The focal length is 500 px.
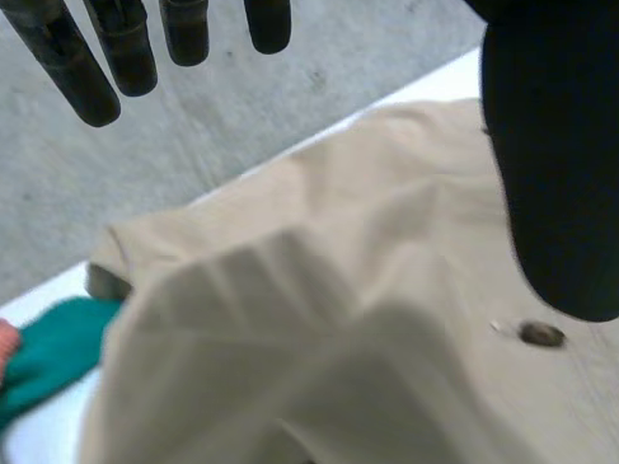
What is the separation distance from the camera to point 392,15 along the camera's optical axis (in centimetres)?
77.9

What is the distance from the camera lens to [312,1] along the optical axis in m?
0.703

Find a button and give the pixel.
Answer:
(540, 334)

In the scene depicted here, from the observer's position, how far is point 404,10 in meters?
0.791

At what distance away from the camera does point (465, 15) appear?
0.861 m

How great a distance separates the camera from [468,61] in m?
0.856

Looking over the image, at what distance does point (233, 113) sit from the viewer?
2.205 feet

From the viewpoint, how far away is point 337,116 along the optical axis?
76.1 cm

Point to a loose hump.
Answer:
(295, 350)

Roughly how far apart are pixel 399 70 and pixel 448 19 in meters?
0.131

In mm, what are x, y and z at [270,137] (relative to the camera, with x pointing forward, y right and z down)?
(708, -57, -133)

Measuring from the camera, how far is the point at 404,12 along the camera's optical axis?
0.791m

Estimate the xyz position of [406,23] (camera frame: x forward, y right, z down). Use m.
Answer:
(0.796, 0.151, -0.328)
